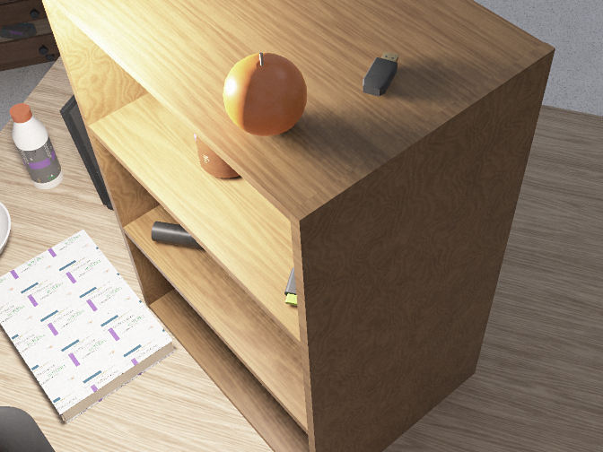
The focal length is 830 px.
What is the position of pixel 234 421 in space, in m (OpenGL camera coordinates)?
(-0.086, -0.252, -1.065)

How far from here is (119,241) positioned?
1258mm

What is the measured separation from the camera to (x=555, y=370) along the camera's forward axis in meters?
1.091

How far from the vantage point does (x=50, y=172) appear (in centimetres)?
131.0

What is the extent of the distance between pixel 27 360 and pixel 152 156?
407 mm

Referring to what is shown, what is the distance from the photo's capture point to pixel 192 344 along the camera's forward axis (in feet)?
3.696

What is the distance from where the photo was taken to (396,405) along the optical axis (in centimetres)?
95.8

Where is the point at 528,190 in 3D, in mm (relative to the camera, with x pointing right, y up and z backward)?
(351, 55, -1287)

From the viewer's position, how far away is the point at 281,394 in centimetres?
88.0

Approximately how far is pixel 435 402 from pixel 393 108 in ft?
1.747

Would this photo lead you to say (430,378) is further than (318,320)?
Yes

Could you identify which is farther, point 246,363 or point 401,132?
point 246,363

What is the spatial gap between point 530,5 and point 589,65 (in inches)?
12.83

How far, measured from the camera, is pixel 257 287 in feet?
2.469

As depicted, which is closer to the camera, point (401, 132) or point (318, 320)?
point (401, 132)

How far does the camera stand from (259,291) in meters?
0.750

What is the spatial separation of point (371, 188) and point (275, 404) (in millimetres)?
530

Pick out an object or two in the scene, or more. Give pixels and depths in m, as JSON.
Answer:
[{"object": "book", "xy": [76, 324], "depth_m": 1.134}, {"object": "bottle", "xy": [35, 148], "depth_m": 1.262}, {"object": "USB stick", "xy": [380, 74], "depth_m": 0.647}]
